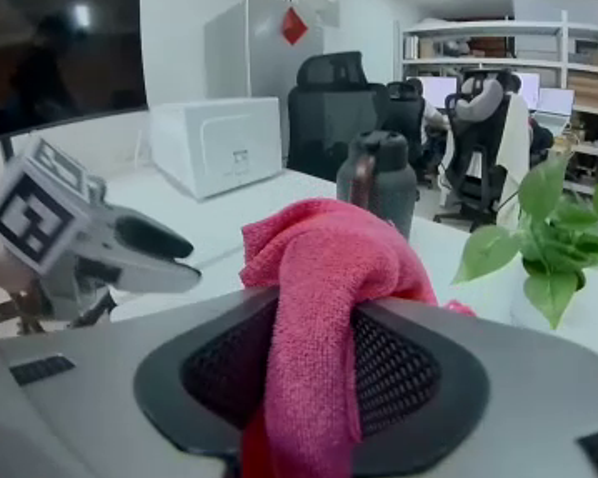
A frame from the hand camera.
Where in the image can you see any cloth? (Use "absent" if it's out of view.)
(320, 317)

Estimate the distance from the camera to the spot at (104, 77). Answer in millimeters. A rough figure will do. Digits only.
578

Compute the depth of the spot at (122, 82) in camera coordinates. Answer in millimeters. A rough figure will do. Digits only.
623

